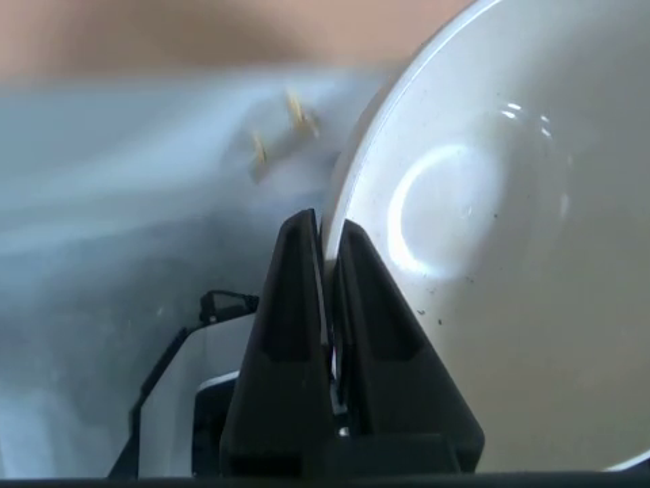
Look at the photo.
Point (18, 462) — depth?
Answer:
Around 29.3 inches.
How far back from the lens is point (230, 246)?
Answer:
38.4 inches from the camera.
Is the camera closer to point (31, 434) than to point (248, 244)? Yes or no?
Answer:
yes
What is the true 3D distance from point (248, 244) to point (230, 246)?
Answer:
Looks like 1.6 inches.
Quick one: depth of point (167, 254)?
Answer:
The depth is 35.9 inches.
